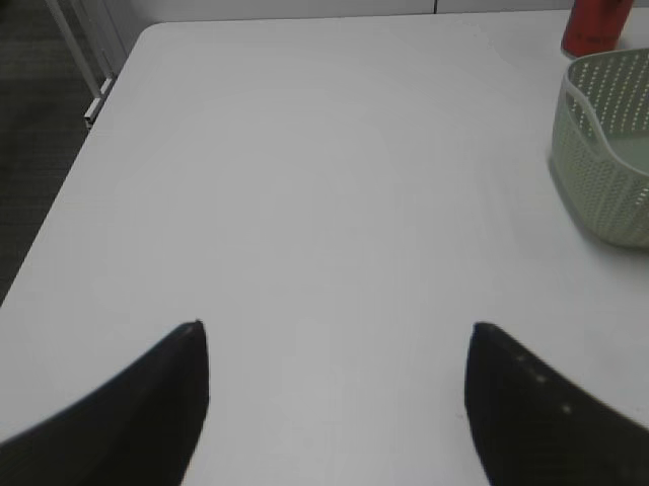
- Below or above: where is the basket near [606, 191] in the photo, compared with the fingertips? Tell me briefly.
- The basket near [606, 191] appears above the fingertips in the photo.
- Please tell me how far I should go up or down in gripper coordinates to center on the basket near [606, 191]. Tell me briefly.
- Move the gripper 3.7 cm down.
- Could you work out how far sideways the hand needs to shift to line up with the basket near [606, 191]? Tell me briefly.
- 20.5 cm to the right or so.
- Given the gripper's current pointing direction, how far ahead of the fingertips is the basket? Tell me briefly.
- Roughly 25.7 cm ahead of the tips.
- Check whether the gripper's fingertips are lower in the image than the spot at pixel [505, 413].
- No.
